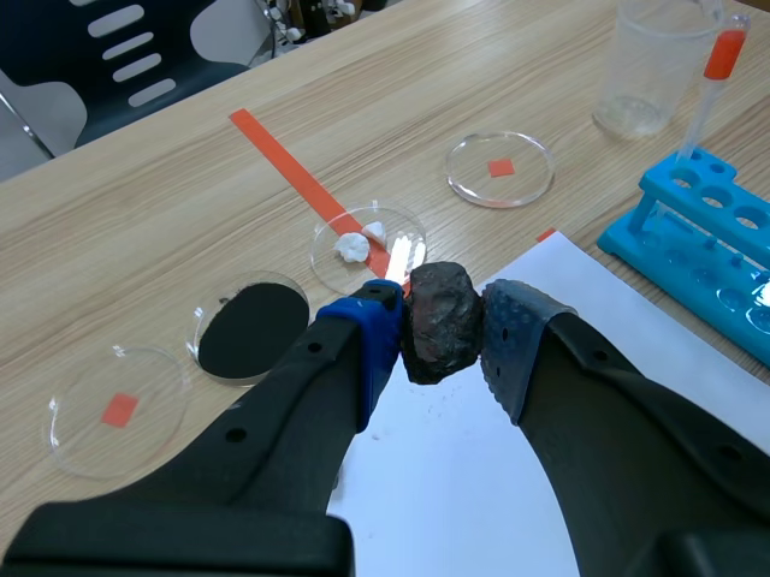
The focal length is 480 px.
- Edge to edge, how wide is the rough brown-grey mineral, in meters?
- 0.022 meters
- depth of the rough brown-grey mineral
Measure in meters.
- 0.128 meters
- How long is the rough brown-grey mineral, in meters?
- 0.033 meters
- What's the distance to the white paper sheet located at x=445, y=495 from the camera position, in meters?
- 0.264 meters
